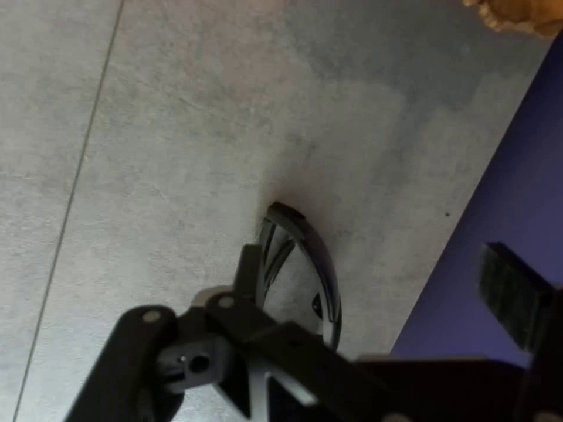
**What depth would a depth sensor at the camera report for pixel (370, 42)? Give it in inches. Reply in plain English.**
Maybe 8.3 inches.

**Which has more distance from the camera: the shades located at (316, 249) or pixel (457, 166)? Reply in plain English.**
Pixel (457, 166) lies farther out.

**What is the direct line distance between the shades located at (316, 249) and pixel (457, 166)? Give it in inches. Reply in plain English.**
approx 4.2 inches

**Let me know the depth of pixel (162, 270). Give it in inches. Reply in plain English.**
About 8.7 inches from the camera.

